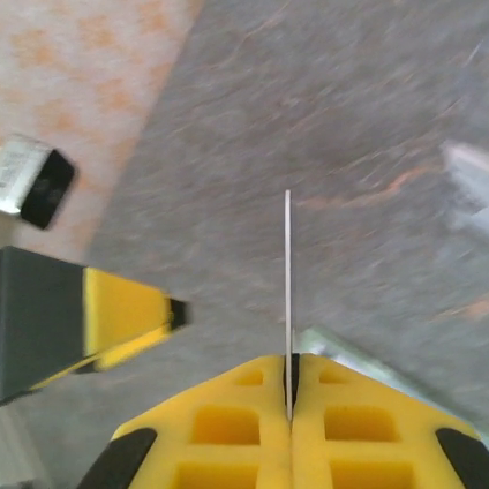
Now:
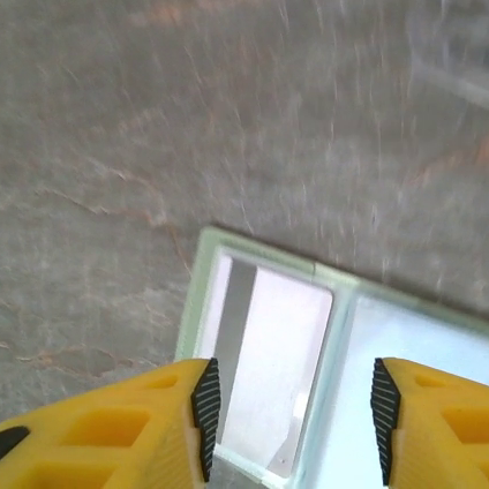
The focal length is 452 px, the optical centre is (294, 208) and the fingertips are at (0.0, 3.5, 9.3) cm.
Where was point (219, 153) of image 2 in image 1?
[327, 286]
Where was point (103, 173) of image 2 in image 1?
[257, 285]
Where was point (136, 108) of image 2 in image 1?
[286, 251]
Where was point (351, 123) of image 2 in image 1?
[402, 281]
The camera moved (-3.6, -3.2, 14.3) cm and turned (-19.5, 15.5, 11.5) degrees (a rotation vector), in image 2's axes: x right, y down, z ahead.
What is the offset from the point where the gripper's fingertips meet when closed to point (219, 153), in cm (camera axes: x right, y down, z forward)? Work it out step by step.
Match in image 1: (327, 286)
Lens distortion: small, but there's too little parallax to triangulate reliably
Depth by eye ≈ 20.9 cm
Right of the camera = (x - centre x) · depth / focal length = (219 - 294) · 20.9 / 452 = -3.5 cm
Down from the camera = (y - centre y) · depth / focal length = (153 - 208) · 20.9 / 452 = -2.5 cm
Offset = (right, down, depth) - fingertips = (-3.5, -2.5, 20.9) - (0.0, 3.5, 9.3) = (-3.5, -6.0, 11.6) cm
Between the fingers? no
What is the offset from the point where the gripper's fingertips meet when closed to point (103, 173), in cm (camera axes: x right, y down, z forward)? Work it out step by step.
Match in image 1: (257, 285)
Lens distortion: small, but there's too little parallax to triangulate reliably
Depth by eye ≈ 24.1 cm
Right of the camera = (x - centre x) · depth / focal length = (103 - 294) · 24.1 / 452 = -10.2 cm
Down from the camera = (y - centre y) · depth / focal length = (173 - 208) · 24.1 / 452 = -1.9 cm
Offset = (right, down, depth) - fingertips = (-10.2, -1.9, 24.1) - (0.0, 3.5, 9.3) = (-10.2, -5.4, 14.8) cm
Between the fingers? no
